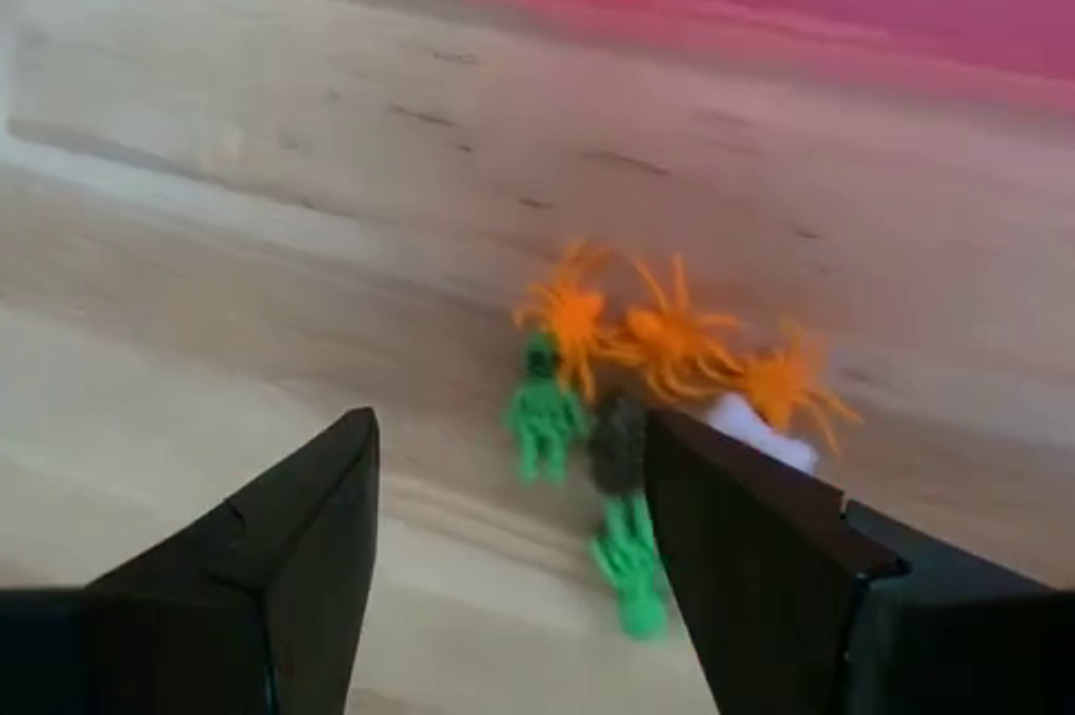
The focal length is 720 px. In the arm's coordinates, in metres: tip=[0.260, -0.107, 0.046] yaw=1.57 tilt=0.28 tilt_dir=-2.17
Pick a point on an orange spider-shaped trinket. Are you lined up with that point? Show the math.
Orange spider-shaped trinket: at (778, 383)
Going straight down, the gripper lands at: (554, 356)
Offset right in the picture: about 0.046 m
Offset up in the picture: about -0.004 m
Picture right, in the arm's axes = (cos(yaw), sin(yaw)) = (cos(1.57), sin(1.57)) = (0.001, 1.000)
Picture up, in the arm's axes = (-sin(yaw), cos(yaw)) = (-1.000, 0.001)
Move = offset right * picture right + offset up * picture up = 0.046 * (0.001, 1.000) + (-0.004) * (-1.000, 0.001) = (0.004, 0.046) m
New position = tip + move = (0.260, -0.107) + (0.004, 0.046) = (0.264, -0.061) m
Length of the move = sqrt(0.004^2 + 0.046^2) = 0.046 m
Lined up (within 0.02 m)? 0.046 >= 0.02, so no
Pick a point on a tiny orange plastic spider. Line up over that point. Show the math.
Tiny orange plastic spider: at (565, 311)
Going straight down, the gripper lands at: (554, 356)
Offset right in the picture: about 0.002 m
Offset up in the picture: about 0.009 m
Picture right, in the arm's axes = (cos(yaw), sin(yaw)) = (cos(1.57), sin(1.57)) = (0.001, 1.000)
Picture up, in the arm's axes = (-sin(yaw), cos(yaw)) = (-1.000, 0.001)
Move = offset right * picture right + offset up * picture up = 0.002 * (0.001, 1.000) + 0.009 * (-1.000, 0.001) = (-0.009, 0.002) m
New position = tip + move = (0.260, -0.107) + (-0.009, 0.002) = (0.251, -0.105) m
Length of the move = sqrt((-0.009)^2 + 0.002^2) = 0.009 m
Lined up to begin with (within 0.02 m)? 0.009 < 0.02, so yes
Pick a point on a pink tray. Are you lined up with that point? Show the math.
Pink tray: at (965, 3)
Going straight down, the gripper lands at: (554, 356)
Offset right in the picture: about 0.073 m
Offset up in the picture: about 0.070 m
Picture right, in the arm's axes = (cos(yaw), sin(yaw)) = (cos(1.57), sin(1.57)) = (0.001, 1.000)
Picture up, in the arm's axes = (-sin(yaw), cos(yaw)) = (-1.000, 0.001)
Move = offset right * picture right + offset up * picture up = 0.073 * (0.001, 1.000) + 0.070 * (-1.000, 0.001) = (-0.070, 0.073) m
New position = tip + move = (0.260, -0.107) + (-0.070, 0.073) = (0.190, -0.034) m
Length of the move = sqrt((-0.070)^2 + 0.073^2) = 0.101 m
Lined up (within 0.02 m)? 0.101 >= 0.02, so no
